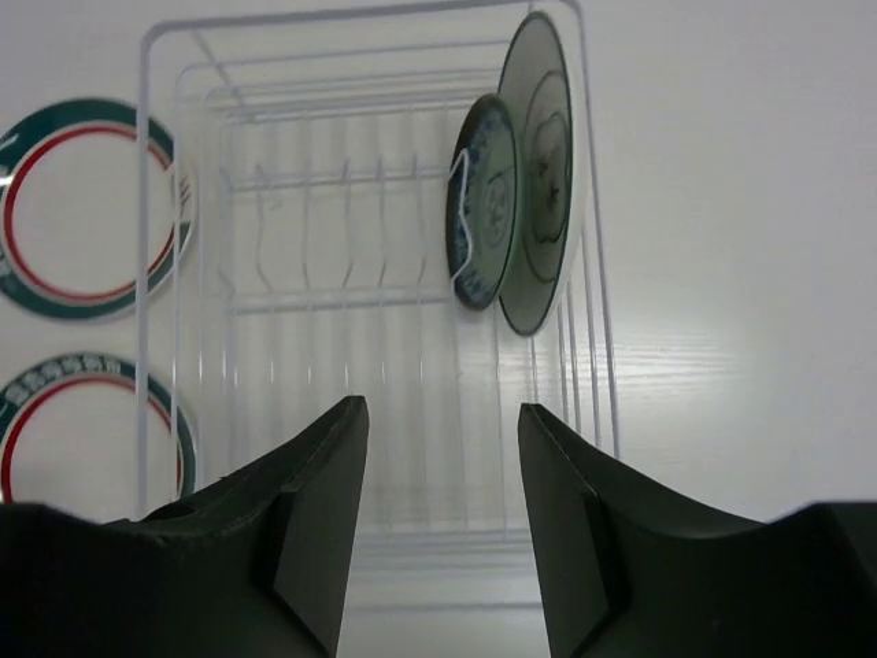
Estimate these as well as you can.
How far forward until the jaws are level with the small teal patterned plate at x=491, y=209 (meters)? That'd be 0.22 meters.
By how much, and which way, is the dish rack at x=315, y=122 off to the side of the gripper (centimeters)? Roughly 11 centimeters left for the dish rack at x=315, y=122.
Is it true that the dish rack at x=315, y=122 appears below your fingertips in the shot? No.
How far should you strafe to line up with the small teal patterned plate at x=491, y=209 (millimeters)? 34 millimeters right, more or less.
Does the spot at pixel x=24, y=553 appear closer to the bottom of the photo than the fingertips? Yes.
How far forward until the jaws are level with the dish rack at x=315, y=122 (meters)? The dish rack at x=315, y=122 is 0.38 meters ahead.
